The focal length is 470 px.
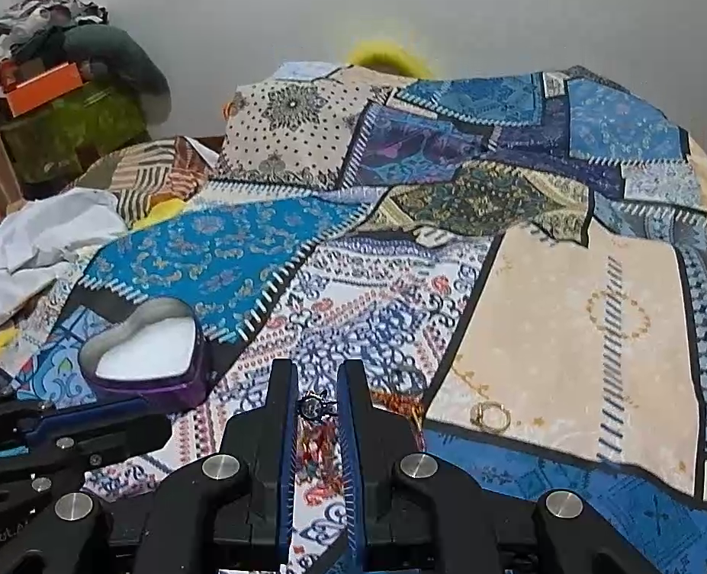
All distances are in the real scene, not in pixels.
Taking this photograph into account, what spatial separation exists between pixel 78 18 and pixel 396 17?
1167 millimetres

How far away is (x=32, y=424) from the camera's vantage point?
0.154m

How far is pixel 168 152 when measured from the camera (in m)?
1.099

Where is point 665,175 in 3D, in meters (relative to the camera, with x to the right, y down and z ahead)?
(0.438, -0.145, 0.537)

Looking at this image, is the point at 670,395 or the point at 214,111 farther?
the point at 214,111

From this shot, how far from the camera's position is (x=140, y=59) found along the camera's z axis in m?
1.470

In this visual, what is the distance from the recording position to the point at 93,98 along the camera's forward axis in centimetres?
143.6

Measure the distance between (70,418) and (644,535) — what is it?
0.255 meters

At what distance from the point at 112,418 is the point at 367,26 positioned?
149.7 cm

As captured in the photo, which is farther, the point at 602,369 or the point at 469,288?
the point at 469,288

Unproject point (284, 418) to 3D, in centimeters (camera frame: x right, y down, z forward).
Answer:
(-1.4, 2.8, 9.7)

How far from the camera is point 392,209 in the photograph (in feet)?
1.687

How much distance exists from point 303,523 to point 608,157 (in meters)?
0.646

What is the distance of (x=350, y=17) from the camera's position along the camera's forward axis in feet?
4.433

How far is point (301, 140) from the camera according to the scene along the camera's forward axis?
0.676 metres

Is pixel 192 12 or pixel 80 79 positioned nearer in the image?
pixel 80 79

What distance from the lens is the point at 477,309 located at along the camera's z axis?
0.997 ft
